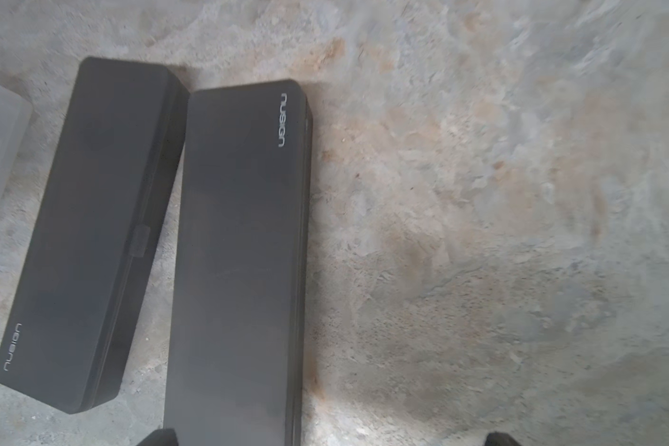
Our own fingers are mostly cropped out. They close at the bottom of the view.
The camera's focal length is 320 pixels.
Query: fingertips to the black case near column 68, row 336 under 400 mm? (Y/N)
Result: Y.
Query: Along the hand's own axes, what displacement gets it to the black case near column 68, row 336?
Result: Left by 160 mm / down by 37 mm / forward by 88 mm.
